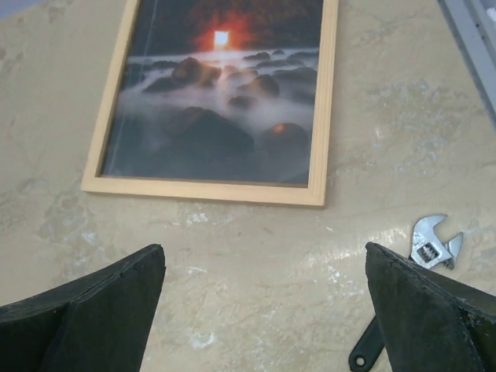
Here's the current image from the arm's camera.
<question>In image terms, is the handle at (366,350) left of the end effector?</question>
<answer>no</answer>
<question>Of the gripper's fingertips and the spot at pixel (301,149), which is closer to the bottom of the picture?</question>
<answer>the gripper's fingertips</answer>
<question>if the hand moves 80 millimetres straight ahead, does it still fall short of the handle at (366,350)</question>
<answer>no</answer>
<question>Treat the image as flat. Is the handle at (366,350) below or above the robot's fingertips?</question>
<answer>below</answer>
